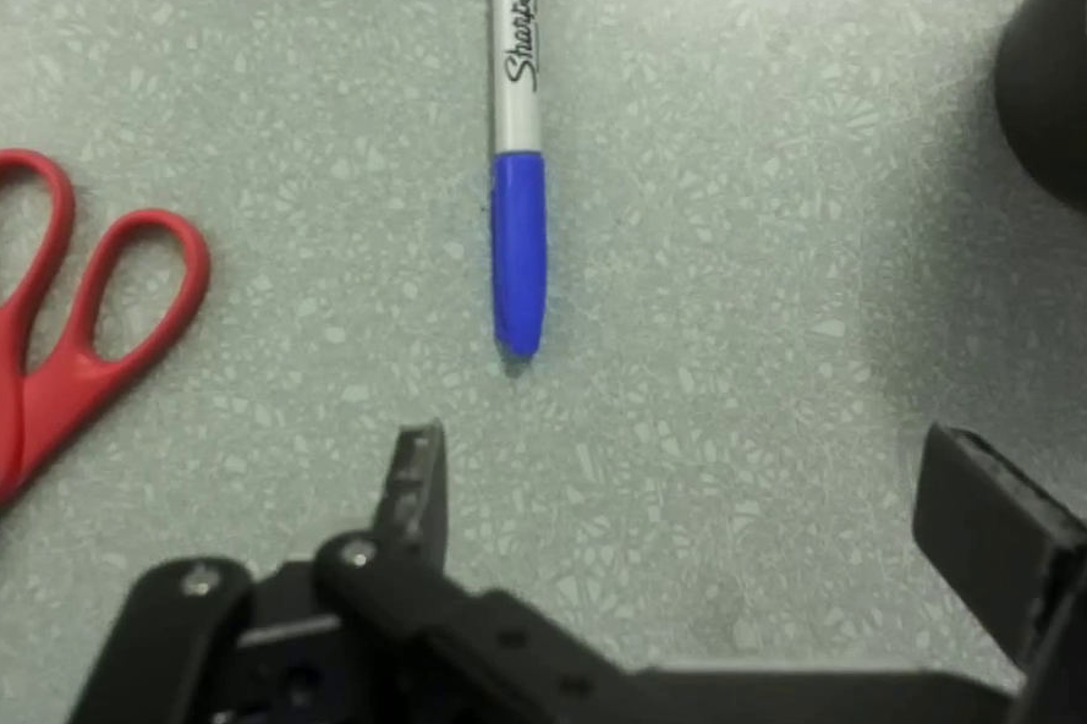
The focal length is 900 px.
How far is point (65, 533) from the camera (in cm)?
25.0
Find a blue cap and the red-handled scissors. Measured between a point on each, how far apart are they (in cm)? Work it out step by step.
Blue cap: at (520, 262), depth ~ 22.7 cm
Red-handled scissors: at (20, 409), depth ~ 24.1 cm
Difference across the image ~ 13.9 cm
Depth difference = 24.1 - 22.7 = 1.4 cm
Total distance = sqrt(difference across the image**2 + depth difference**2) = sqrt(13.9**2 + 1.4**2) = 14.0 cm
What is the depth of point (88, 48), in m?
0.245
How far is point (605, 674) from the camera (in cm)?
8.6
